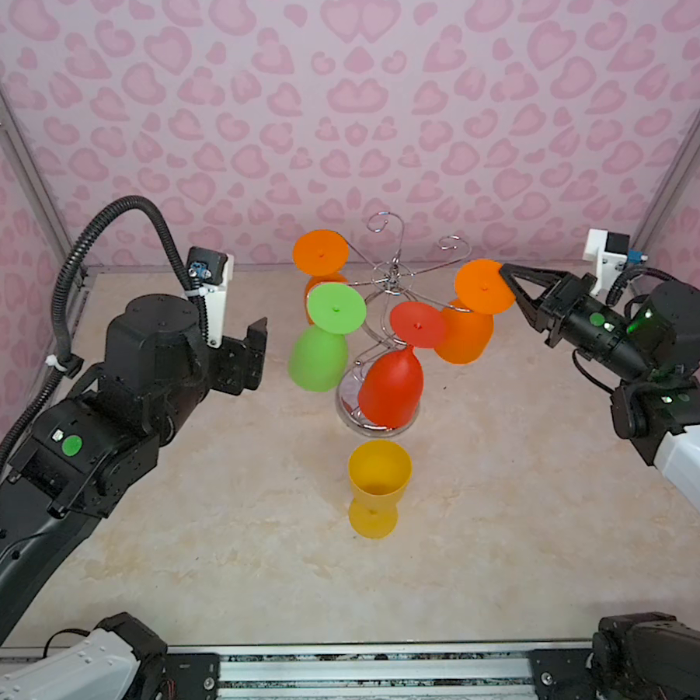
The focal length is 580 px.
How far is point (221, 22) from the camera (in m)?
0.893
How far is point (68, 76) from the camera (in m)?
0.942
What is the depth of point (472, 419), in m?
1.002
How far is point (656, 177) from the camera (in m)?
1.102
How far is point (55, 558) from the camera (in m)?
0.424
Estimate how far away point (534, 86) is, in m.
0.974
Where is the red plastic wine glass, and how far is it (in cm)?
(389, 391), 77.1 cm
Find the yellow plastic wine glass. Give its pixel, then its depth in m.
(379, 477), 0.850 m
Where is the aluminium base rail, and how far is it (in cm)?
(198, 697), 73.8 cm
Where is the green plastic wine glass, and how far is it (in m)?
(317, 353), 0.794 m
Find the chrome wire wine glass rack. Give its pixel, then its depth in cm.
(391, 285), 77.4 cm
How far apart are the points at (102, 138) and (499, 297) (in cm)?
74.6
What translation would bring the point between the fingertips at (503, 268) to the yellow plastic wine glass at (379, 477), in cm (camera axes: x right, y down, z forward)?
-14.1, 29.5, 13.2
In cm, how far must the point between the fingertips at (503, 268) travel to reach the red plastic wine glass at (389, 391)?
21.6
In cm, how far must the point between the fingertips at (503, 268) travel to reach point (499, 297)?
4.1
